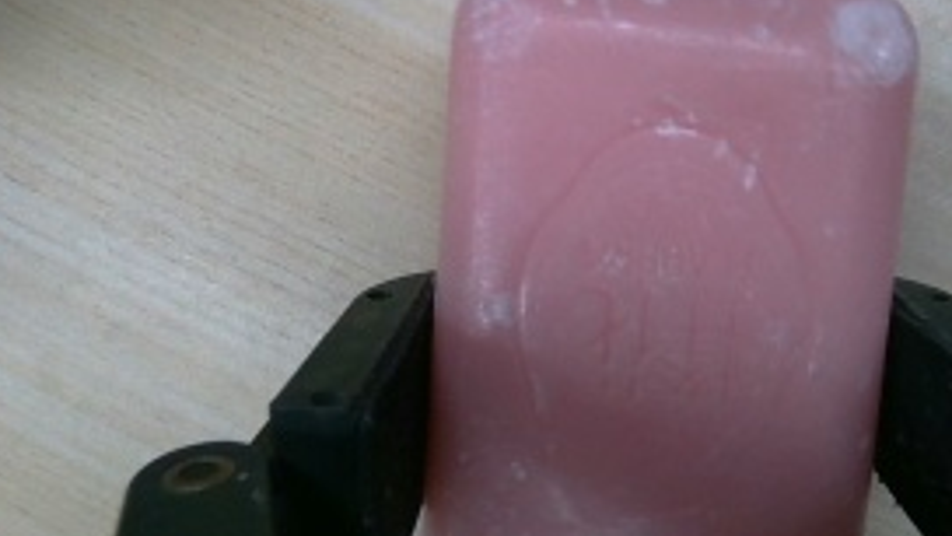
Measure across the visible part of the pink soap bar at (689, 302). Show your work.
Actual size ≈ 4.8 cm
Endpoints: (439, 280), (885, 320)
Size in the image = √((885 − 439)² + (320 − 280)²) = 448 px
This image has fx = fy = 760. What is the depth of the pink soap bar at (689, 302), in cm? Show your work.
Depth = focal length × actual size / size in the image = 760 × 4.8 / 448 = 8.1 cm
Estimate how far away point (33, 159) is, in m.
0.115
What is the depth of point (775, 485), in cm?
8.1
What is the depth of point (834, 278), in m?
0.078
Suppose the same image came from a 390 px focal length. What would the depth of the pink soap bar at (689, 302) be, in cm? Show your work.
Depth = focal length × actual size / size in the image = 390 × 4.8 / 448 = 4.2 cm
